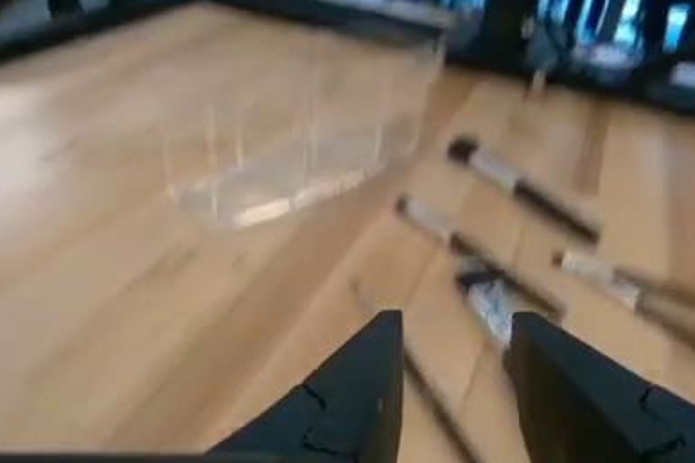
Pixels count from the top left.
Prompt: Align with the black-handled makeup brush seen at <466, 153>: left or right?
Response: right

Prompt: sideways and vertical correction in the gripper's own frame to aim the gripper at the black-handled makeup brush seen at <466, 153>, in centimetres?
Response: right 3.4 cm, down 3.7 cm

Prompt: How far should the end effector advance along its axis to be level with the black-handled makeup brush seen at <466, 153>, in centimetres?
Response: 35.8 cm

